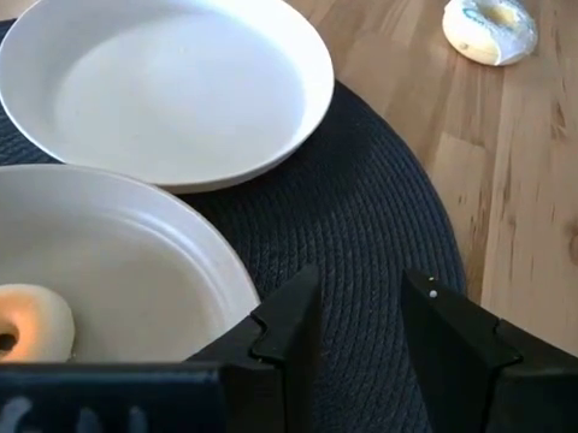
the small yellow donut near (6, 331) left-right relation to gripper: Left.
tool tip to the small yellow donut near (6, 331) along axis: 0.031 m.
